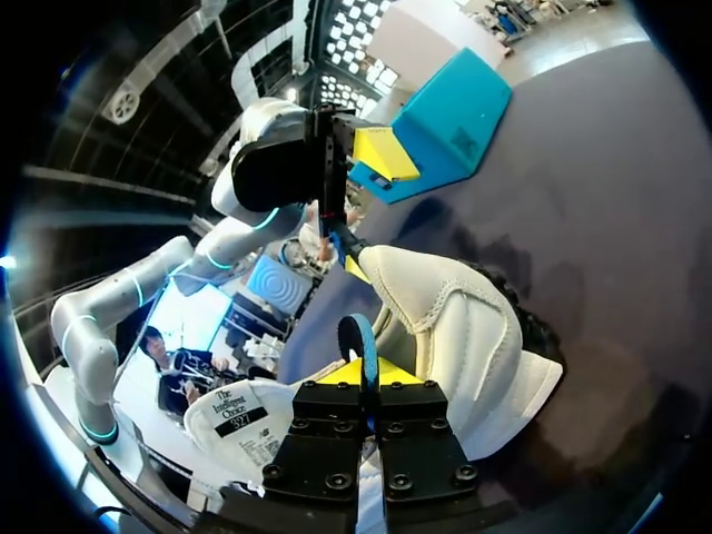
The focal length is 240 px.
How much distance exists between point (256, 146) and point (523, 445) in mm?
290

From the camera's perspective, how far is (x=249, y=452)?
0.093 m

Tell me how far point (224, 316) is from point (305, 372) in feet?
5.837

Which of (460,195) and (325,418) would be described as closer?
(325,418)

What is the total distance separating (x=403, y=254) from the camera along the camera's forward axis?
3.93 inches

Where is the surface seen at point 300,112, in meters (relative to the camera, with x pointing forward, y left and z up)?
(0.220, 0.084, 0.190)

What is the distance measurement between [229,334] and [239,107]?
16.381ft

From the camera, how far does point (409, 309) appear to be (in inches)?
3.52

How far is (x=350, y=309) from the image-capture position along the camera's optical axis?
44.7cm

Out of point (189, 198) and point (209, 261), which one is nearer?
point (209, 261)

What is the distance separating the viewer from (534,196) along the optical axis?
18.2 cm

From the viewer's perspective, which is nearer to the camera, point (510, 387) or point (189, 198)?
point (510, 387)

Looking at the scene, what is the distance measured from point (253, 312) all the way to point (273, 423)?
4610 mm

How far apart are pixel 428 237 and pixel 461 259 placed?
10.0cm

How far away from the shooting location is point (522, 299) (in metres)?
0.149

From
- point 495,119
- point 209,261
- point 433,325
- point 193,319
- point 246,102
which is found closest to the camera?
point 433,325

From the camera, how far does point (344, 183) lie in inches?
8.20

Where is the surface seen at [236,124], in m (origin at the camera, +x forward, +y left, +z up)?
(4.079, 3.252, 3.599)

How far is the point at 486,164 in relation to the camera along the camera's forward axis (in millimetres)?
292

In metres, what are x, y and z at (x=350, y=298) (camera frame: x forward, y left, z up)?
(0.481, 0.043, -0.052)

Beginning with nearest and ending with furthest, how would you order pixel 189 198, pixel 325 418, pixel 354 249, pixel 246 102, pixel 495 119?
pixel 325 418
pixel 354 249
pixel 495 119
pixel 246 102
pixel 189 198

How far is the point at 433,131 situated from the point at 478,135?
0.306 ft

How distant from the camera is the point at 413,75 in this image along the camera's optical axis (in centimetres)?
387.2
